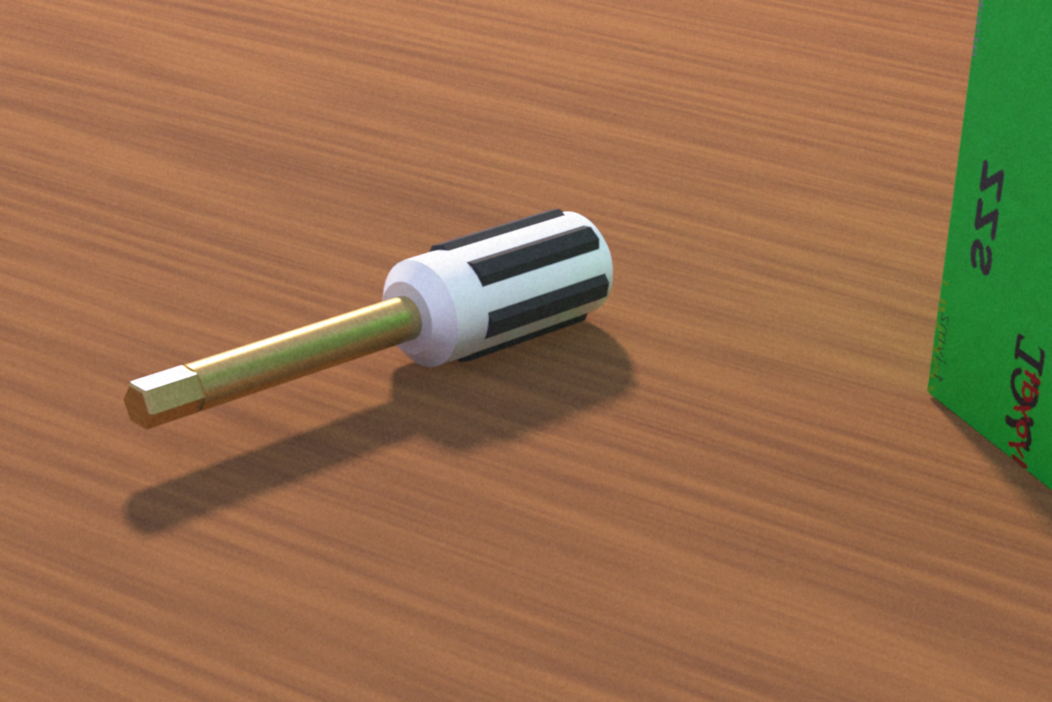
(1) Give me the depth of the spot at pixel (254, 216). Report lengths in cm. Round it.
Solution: 44 centimetres
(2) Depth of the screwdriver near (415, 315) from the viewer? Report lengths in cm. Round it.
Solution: 37 centimetres
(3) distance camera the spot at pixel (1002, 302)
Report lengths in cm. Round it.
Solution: 36 centimetres
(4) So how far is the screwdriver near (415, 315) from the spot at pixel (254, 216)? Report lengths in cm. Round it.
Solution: 8 centimetres
